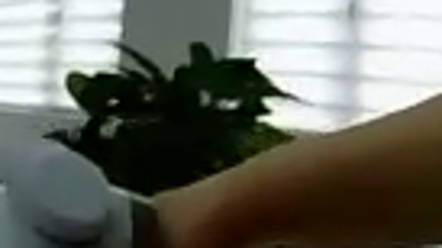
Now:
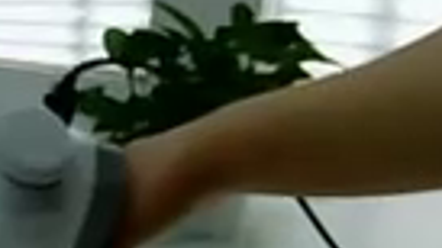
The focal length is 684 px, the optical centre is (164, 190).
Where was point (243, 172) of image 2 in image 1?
moved
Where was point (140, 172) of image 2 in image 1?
moved
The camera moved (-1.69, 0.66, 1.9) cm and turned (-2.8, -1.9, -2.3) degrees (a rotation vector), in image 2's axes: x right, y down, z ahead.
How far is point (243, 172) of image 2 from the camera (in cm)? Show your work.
Same point in image 1: it moved, so can't triangulate
Estimated depth ≈ 33.6 cm
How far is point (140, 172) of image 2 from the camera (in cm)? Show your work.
Same point in image 1: it moved, so can't triangulate
Estimated depth ≈ 33.9 cm
